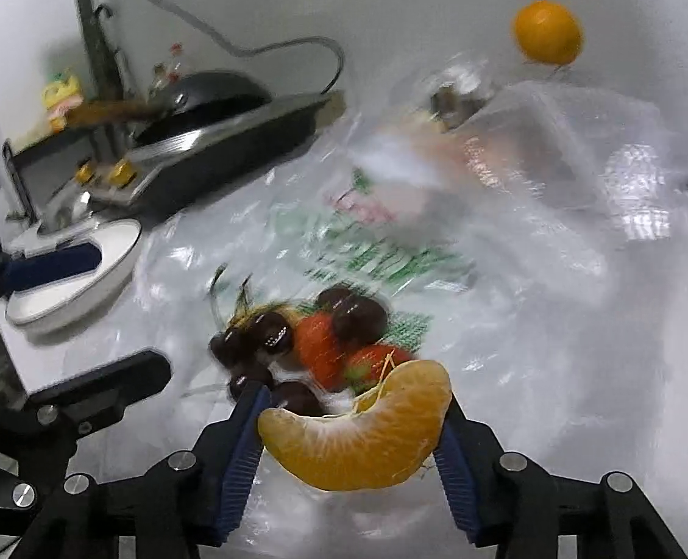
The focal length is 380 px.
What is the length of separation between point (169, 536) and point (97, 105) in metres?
0.52

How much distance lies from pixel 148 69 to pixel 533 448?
1272mm

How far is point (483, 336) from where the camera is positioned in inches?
7.60

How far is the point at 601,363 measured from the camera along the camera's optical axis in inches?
6.29

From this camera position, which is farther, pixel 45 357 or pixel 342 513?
pixel 45 357

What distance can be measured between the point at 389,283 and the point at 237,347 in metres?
0.11

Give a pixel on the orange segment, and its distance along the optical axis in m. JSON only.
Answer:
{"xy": [358, 434], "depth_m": 0.095}

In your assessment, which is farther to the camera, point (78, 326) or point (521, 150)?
point (78, 326)

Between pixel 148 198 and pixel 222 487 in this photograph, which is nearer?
pixel 222 487

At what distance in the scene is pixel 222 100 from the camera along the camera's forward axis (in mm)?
576

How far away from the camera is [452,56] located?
541mm

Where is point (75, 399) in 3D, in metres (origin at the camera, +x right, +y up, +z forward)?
(-0.084, -0.037, 0.091)

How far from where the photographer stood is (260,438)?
0.10 m

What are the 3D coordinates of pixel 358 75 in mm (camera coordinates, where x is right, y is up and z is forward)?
(28, 396, 651)

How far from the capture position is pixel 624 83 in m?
0.40

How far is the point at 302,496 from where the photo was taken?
142mm

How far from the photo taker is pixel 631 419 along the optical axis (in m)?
0.13

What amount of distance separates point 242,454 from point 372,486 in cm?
3.9
